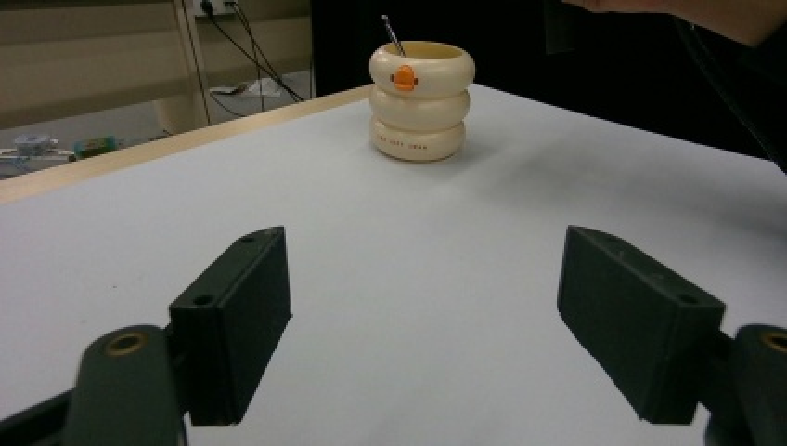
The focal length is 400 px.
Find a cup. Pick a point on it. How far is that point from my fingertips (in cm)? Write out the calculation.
Where the fingertips would meet: pixel (427, 249), depth ≈ 11.4 cm
Cup: pixel (418, 97), depth ≈ 36.9 cm
Ahead = object depth − fingertip depth = 36.9 − 11.4 = 25.5 cm
Right of the fingertips ≈ 1.3 cm
Down from the fingertips ≈ -12.3 cm
Straight-line distance = √(ahead² + right² + down²) = √(25.5² + 1.3² + (-12.3)²) = 28.3 cm
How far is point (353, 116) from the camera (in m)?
0.509
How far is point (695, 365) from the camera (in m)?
0.070
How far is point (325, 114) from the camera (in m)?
0.513
